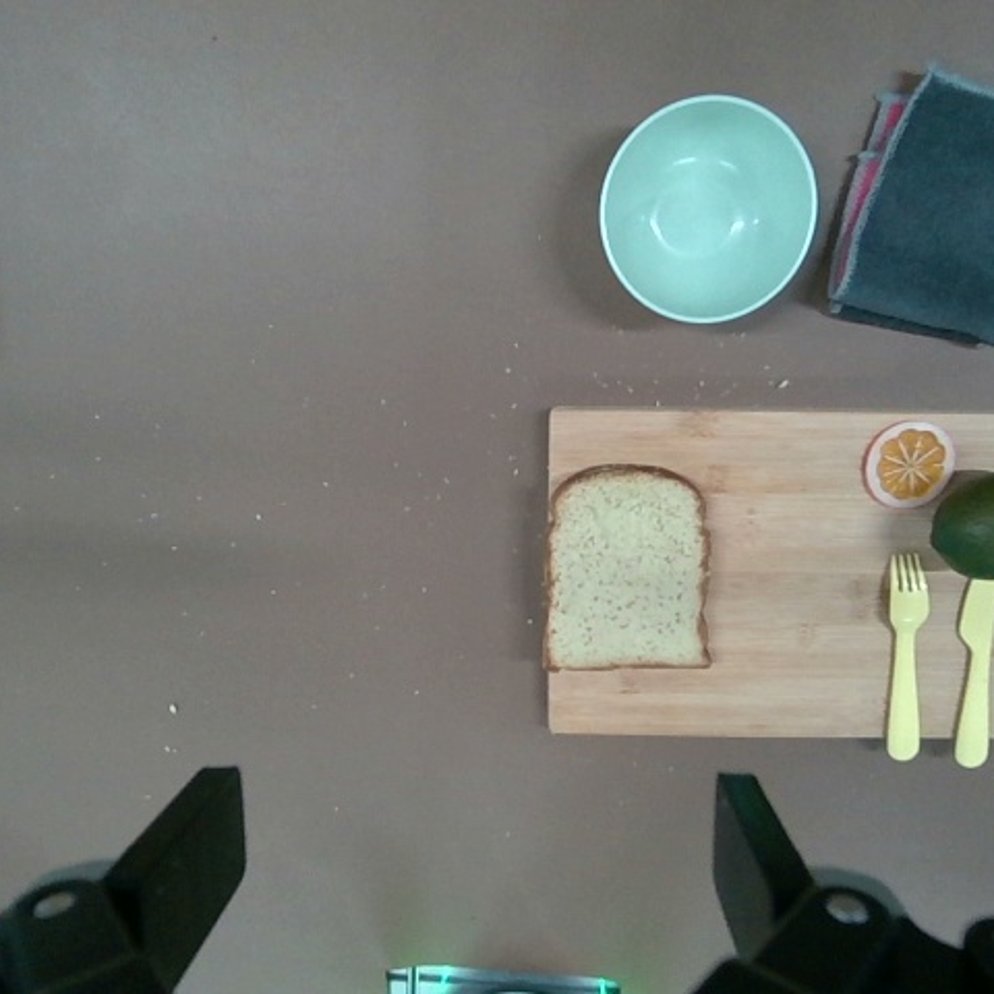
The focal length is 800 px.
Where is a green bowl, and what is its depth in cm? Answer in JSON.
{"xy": [707, 206], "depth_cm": 47.7}
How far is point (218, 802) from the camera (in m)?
0.138
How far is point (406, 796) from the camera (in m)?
0.618
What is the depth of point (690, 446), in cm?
52.0
